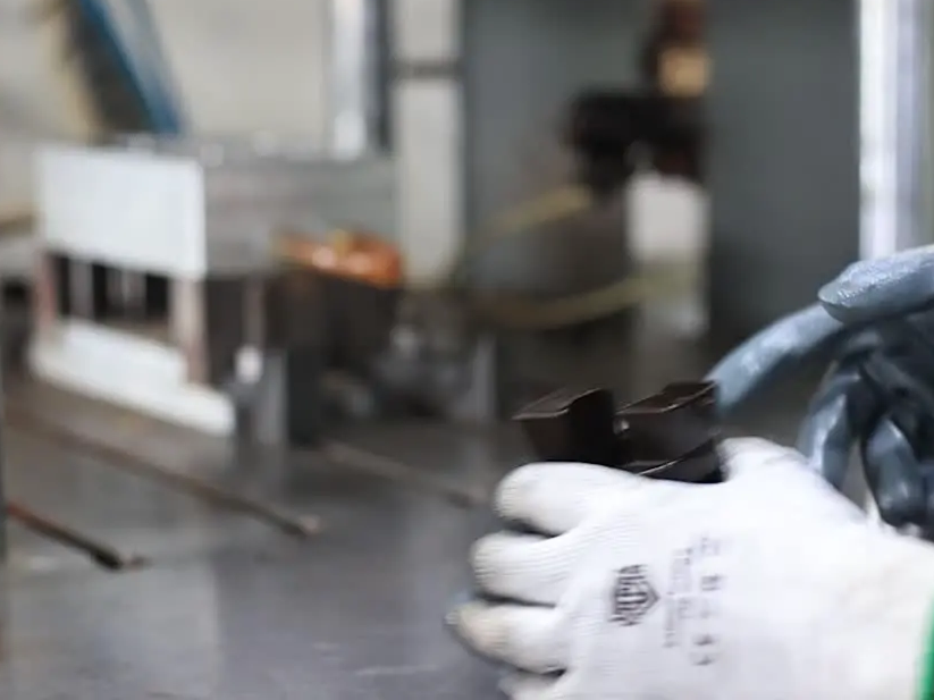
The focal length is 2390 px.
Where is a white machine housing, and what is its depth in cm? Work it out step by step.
Location: (181, 245)
Edge pixels: (30, 353), (386, 158)
Span in pixels = √((386 − 30)² + (353 − 158)²) = 406 px
Real span ≈ 26.5 cm
Distance = focal length × real span ÷ span in pixels = 2390 × 26.5 ÷ 406 = 156.0 cm
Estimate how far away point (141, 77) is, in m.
1.849
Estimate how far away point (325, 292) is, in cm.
152.1
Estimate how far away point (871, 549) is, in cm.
89.5
